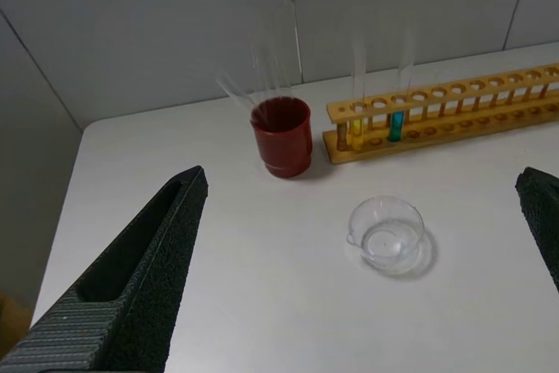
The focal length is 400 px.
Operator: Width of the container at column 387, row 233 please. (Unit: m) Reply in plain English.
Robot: The estimated width of the container at column 387, row 233 is 0.092 meters.
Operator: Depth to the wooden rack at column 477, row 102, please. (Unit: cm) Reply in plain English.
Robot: Relative to the camera, the wooden rack at column 477, row 102 sits at a depth of 60.3 centimeters.
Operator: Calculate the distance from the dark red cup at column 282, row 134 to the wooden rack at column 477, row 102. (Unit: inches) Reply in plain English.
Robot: The distance separating the dark red cup at column 282, row 134 and the wooden rack at column 477, row 102 is roughly 12.0 inches.
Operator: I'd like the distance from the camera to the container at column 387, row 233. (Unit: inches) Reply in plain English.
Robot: Seen from the camera, the container at column 387, row 233 lies at a depth of 19.8 inches.
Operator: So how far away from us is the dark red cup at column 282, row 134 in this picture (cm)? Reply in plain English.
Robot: In this image, the depth of the dark red cup at column 282, row 134 is roughly 50.9 centimeters.
